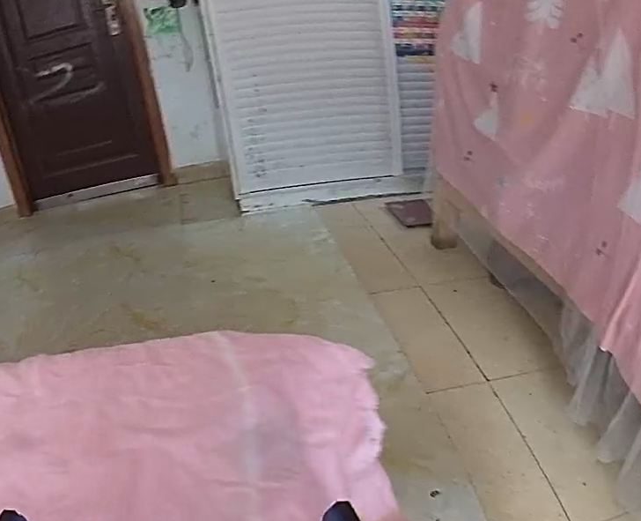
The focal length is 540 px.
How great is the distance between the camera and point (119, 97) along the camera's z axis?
2.633 m

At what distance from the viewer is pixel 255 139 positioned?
2314 millimetres

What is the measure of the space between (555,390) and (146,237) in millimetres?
1717

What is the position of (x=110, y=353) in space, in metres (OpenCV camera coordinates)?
(-0.112, 0.049, 0.270)

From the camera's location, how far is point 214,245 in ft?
7.059

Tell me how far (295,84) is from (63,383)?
2158 mm

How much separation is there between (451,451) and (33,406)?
110.4cm

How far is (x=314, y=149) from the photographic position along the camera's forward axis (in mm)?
2392

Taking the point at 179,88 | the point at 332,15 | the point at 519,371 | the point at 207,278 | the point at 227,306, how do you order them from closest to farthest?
1. the point at 519,371
2. the point at 227,306
3. the point at 207,278
4. the point at 332,15
5. the point at 179,88

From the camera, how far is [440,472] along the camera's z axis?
1125 millimetres

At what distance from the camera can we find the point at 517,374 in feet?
4.619

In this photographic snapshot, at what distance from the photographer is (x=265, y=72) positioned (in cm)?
218.9

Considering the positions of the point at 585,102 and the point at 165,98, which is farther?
the point at 165,98

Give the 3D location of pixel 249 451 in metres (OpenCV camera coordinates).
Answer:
(-0.027, 0.077, 0.208)

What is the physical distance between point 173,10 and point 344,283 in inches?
65.96

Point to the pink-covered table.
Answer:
[169,452]

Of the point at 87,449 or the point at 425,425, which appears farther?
the point at 425,425

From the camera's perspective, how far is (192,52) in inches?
102.14
